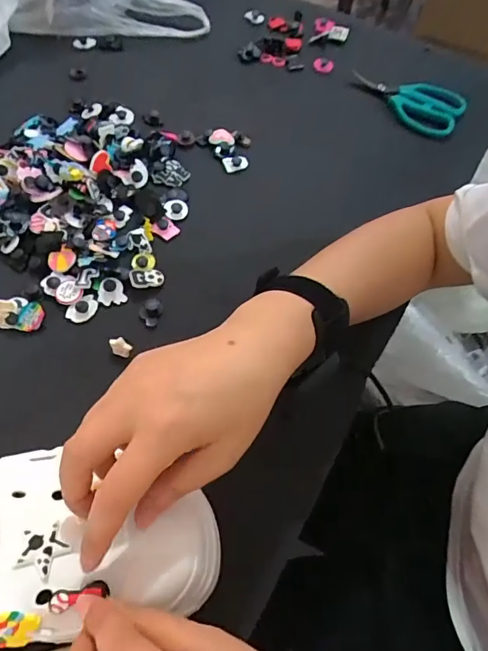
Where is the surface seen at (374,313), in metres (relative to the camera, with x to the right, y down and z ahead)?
(0.108, -0.010, 0.364)

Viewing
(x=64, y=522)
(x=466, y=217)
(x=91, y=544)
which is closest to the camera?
(x=91, y=544)

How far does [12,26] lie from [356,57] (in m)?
0.475

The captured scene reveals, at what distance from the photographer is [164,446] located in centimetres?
21.2

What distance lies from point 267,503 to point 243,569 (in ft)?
0.152

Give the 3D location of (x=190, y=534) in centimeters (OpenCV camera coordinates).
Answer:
(-3.2, 12.4, 26.1)

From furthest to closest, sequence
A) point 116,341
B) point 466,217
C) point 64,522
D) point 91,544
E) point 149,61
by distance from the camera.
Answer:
point 149,61, point 116,341, point 466,217, point 64,522, point 91,544

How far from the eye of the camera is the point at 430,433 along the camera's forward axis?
57.2 cm

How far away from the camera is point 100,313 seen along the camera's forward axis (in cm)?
39.8

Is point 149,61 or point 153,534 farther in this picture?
point 149,61

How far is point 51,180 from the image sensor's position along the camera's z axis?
44.4 centimetres

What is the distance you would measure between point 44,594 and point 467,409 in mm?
540

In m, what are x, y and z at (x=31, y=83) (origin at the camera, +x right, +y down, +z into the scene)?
(-0.274, -0.312, 0.566)

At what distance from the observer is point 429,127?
54.2 centimetres

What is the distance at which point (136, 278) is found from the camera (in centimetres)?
40.8

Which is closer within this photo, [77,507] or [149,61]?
[77,507]

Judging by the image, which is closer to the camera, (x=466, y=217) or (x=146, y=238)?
(x=466, y=217)

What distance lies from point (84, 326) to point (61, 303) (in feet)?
0.105

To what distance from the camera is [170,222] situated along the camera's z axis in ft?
1.470

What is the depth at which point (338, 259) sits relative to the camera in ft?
1.114

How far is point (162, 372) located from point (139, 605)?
11.9 centimetres

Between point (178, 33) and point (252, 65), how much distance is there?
0.116 m

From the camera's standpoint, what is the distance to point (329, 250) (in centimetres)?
34.3
